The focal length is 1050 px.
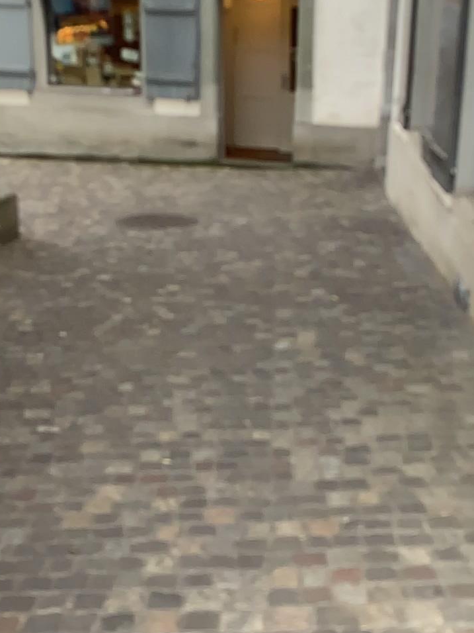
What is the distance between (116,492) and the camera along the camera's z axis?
361 cm

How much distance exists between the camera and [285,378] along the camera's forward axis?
4.70m

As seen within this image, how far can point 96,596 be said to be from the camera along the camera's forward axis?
293cm

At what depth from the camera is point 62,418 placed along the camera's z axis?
4330 millimetres

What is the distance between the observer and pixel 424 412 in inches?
166

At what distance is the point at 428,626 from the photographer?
2.72 m

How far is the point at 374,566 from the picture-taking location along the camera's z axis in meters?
3.03

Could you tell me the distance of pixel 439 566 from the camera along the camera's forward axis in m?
3.01

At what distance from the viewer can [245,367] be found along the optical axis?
4.87 m
